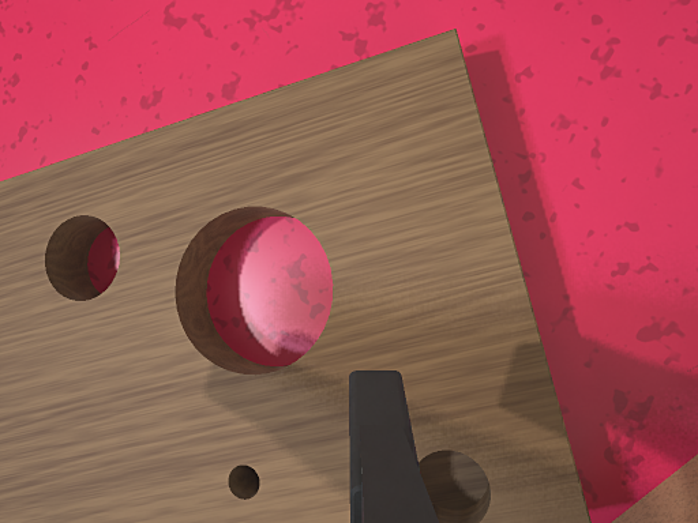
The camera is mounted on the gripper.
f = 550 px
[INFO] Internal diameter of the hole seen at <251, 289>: 5.1 cm
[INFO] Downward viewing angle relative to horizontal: 77 deg
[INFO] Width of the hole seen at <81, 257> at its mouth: 2.8 cm
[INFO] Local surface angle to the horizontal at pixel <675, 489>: 90 deg
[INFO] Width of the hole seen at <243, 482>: 1.0 cm
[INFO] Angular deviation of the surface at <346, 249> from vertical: 90 deg
